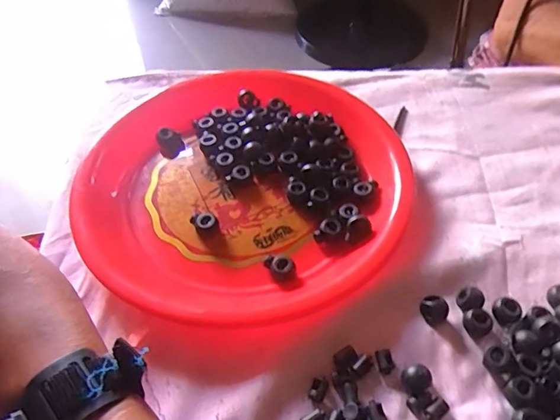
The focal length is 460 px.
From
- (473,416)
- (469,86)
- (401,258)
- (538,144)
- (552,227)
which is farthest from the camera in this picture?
(469,86)

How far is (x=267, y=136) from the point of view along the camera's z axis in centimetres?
39.5

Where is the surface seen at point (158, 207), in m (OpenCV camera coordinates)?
(-0.098, -0.002, 0.369)

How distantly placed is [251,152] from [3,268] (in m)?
0.20

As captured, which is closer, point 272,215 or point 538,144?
point 272,215

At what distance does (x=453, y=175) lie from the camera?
0.39 metres

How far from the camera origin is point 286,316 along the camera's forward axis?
28.6cm

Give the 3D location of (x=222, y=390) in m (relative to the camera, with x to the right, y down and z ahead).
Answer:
(-0.035, 0.109, 0.277)

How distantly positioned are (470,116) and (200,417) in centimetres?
34.6

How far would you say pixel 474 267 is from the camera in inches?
12.76

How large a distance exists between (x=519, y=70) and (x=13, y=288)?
1.583ft

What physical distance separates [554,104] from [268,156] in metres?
0.28

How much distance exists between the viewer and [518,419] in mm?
260

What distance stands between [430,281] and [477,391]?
0.237 ft

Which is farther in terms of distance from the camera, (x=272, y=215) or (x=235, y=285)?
(x=272, y=215)

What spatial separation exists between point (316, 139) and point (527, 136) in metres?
0.19

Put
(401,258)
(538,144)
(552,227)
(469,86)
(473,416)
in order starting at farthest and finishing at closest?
(469,86)
(538,144)
(552,227)
(401,258)
(473,416)

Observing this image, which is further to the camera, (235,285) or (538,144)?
(538,144)

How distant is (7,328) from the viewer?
242 mm

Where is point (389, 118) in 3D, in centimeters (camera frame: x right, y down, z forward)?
(10.4, -8.7, 43.4)

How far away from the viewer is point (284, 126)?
39.9 centimetres

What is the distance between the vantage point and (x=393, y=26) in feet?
4.54

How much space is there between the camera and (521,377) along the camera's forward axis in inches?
10.68
